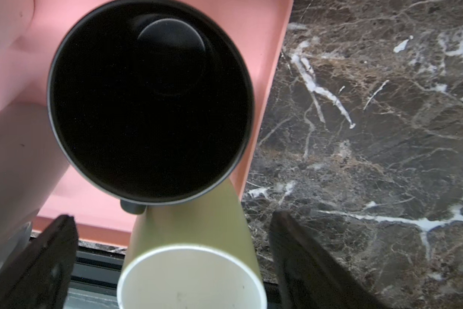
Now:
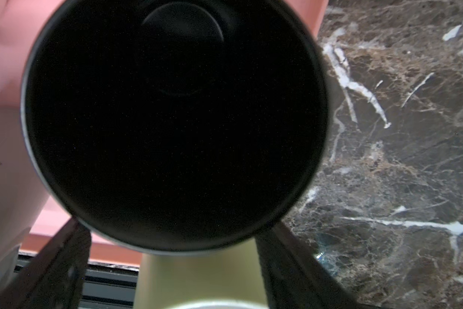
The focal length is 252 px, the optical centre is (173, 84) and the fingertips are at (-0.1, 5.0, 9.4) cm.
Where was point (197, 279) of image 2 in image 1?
[179, 231]
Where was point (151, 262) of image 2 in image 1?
[140, 221]
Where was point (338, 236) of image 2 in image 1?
[315, 228]
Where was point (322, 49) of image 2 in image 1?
[290, 58]
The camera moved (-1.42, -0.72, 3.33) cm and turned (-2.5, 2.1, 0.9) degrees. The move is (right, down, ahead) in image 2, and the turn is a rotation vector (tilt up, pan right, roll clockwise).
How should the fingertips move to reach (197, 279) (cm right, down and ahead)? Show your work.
Same point in image 1: (179, 231)
Lens distortion: small
Without the rotation = (179, 231) rotated by (2.5, -2.1, -0.9) degrees = (172, 217)
Shift in y = 217 - 279 = -62 px
Pixels from centre = 217 - 84 = 133 px
Depth = (focal length · move down - pixels from centre · move ahead) / shift = (252 · (-0.72) - 133 · 3.33) / (-62) = (-181.44 - 442.89) / (-62) = -624.33 / (-62) = 10.1 cm
Right of the camera ≈ 1.0 cm
Down from the camera ≈ 7.3 cm
From the fingertips = (right, down, depth) - fingertips = (1.0, 7.3, 10.1) - (-0.1, 5.0, 9.4) = (1.1, 2.3, 0.7) cm
Would the fingertips close on that exact spot? no
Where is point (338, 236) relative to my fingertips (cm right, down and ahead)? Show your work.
Same point in image 1: (315, 228)
Lens distortion: small
Without the rotation = (315, 228) rotated by (2.5, -2.1, -0.9) degrees = (302, 209)
Shift in x = 302 - 338 = -36 px
Pixels from centre = 302 - 173 = 129 px
Depth = (focal length · move right - pixels from centre · move ahead) / shift = (252 · (-1.42) - 129 · 3.33) / (-36) = (-357.84 - 429.57) / (-36) = -787.41 / (-36) = 21.9 cm
Right of the camera ≈ 14.4 cm
Down from the camera ≈ 12.4 cm
From the fingertips = (right, down, depth) - fingertips = (14.4, 12.4, 21.9) - (-0.1, 5.0, 9.4) = (14.5, 7.4, 12.5) cm
Would the fingertips close on that exact spot? no
